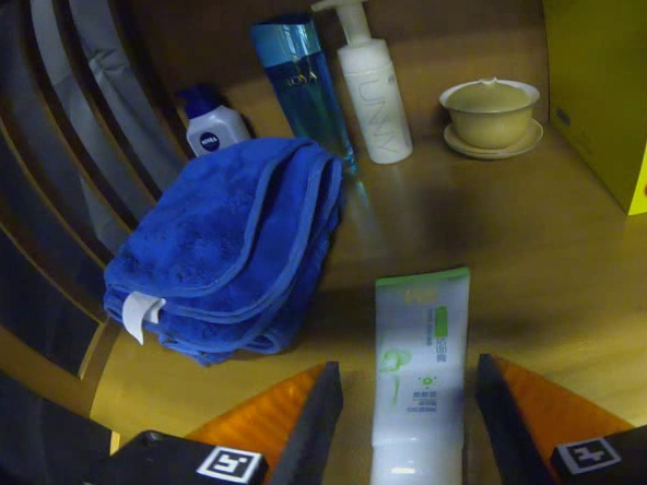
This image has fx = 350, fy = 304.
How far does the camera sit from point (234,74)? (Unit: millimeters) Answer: 320 millimeters.
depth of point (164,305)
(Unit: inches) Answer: 7.6 inches from the camera.
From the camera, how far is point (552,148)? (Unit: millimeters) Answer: Its depth is about 245 millimeters.
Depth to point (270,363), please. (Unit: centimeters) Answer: 19.5 centimeters.
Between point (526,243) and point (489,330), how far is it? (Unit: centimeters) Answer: Roughly 7.0 centimeters.
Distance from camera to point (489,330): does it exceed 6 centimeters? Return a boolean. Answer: true
